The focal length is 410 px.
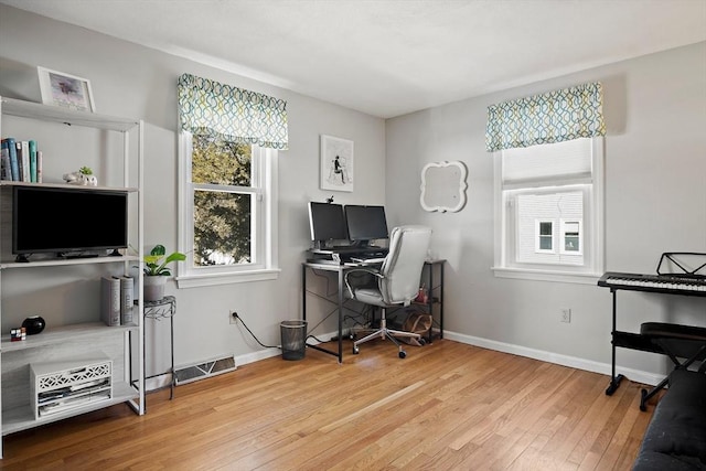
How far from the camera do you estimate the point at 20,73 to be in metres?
2.39

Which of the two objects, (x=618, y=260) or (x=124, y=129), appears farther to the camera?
(x=618, y=260)

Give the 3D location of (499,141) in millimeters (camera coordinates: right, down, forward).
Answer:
(1315, -844, 3707)

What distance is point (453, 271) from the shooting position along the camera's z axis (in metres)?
4.16

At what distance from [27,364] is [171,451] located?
104 centimetres

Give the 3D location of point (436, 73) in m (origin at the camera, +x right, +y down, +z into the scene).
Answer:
(0.69, -1.33, 3.39)

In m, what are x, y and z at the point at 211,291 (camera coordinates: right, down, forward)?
(-1.12, 0.44, 3.25)

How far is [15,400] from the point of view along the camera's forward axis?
2.33m

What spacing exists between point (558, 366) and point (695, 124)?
2031mm

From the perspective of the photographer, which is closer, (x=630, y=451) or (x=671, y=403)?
(x=671, y=403)

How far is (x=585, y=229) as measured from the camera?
11.0ft

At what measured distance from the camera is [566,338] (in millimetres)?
3408

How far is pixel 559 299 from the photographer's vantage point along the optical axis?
3449mm

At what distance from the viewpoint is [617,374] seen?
10.3 feet

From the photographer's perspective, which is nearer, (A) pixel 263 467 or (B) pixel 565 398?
(A) pixel 263 467

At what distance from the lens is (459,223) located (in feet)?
13.5

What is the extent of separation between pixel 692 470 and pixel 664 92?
8.76 feet

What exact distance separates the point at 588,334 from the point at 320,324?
92.0 inches

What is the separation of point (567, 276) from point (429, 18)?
7.48ft

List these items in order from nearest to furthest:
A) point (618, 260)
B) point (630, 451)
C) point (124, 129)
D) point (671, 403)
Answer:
point (671, 403), point (630, 451), point (124, 129), point (618, 260)

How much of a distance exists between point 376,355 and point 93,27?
3.21m

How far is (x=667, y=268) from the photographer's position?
2.91m

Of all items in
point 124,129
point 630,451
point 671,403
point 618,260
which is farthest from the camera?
point 618,260
